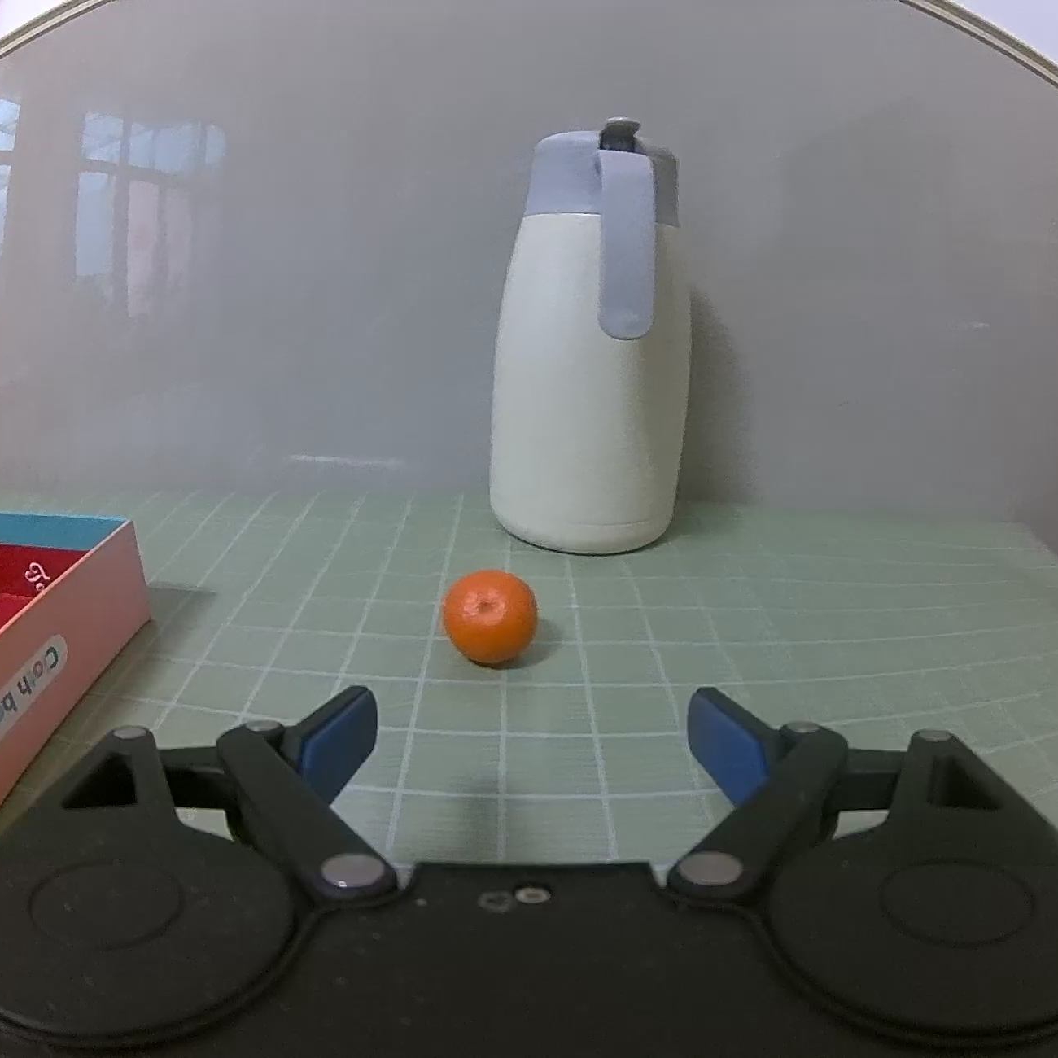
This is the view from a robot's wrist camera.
Any idea which is longer in real life, the white thermos jug or the orange at (491,615)?
A: the white thermos jug
B: the orange
Answer:
A
If someone slid the orange at (491,615) over to the white thermos jug, would it travel up or down in the frame?
A: down
B: up
Answer:
B
